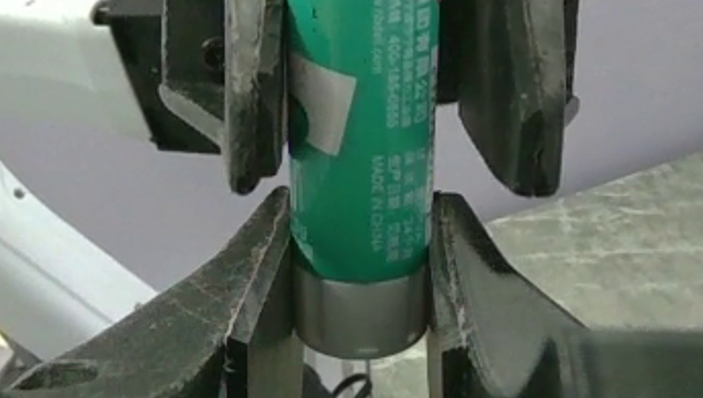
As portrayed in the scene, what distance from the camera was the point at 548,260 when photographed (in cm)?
70.6

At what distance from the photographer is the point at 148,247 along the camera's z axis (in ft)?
2.654

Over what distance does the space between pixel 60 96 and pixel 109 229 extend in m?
0.476

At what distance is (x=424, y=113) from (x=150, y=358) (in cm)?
4.7

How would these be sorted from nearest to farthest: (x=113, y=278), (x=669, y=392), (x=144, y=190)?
(x=669, y=392), (x=113, y=278), (x=144, y=190)

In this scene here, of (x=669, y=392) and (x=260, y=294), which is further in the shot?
(x=260, y=294)

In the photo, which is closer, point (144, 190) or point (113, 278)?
point (113, 278)

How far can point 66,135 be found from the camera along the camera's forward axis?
743 millimetres

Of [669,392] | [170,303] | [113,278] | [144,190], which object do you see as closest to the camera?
[669,392]

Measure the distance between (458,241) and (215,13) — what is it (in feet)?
0.270

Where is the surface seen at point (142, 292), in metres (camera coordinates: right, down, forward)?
(-0.110, 0.048, 0.484)

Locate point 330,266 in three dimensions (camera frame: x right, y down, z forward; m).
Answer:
(-0.003, 0.009, 0.118)

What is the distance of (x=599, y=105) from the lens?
0.735 metres

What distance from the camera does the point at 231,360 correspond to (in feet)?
0.282

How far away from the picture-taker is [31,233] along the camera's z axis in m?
0.454

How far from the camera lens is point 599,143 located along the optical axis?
2.475ft

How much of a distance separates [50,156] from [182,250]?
5.58 inches

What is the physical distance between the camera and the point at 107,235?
0.800 m

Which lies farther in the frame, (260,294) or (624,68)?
(624,68)

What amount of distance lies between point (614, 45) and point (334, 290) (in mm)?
641

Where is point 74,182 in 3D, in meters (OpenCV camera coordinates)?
(-0.233, -0.016, 0.769)

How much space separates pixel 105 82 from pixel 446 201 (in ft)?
0.694

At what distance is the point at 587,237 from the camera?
2.328ft
